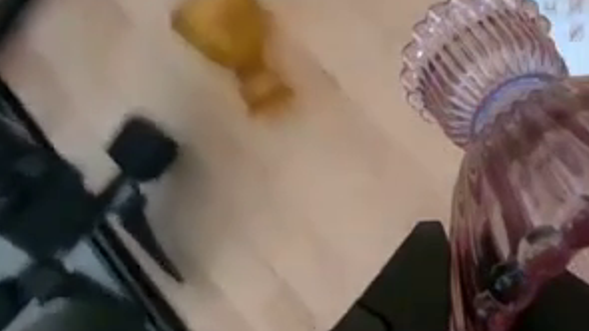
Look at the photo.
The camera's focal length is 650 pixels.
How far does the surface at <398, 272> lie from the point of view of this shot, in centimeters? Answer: 8.3 cm
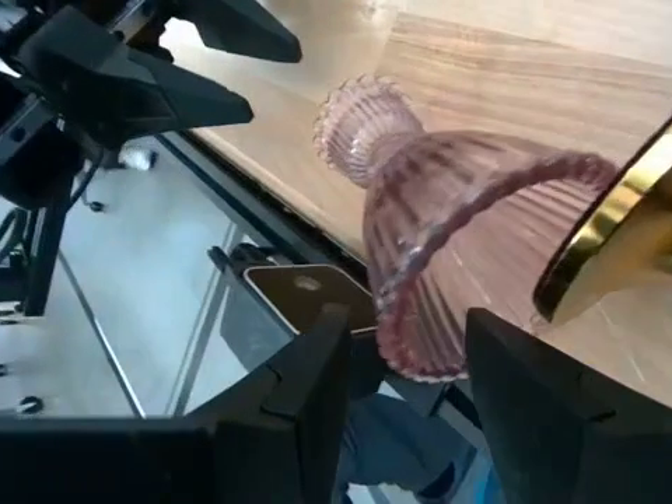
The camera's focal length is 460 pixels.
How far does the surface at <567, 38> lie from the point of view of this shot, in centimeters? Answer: 13.1 cm
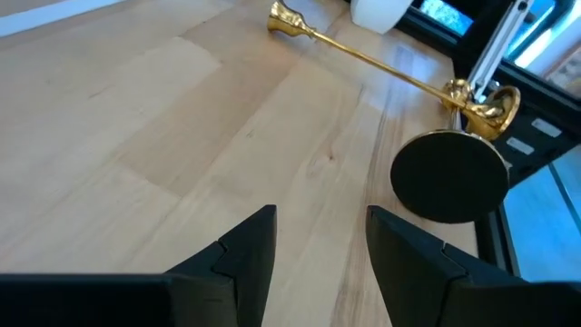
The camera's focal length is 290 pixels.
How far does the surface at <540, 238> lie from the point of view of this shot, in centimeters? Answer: 172.7 cm
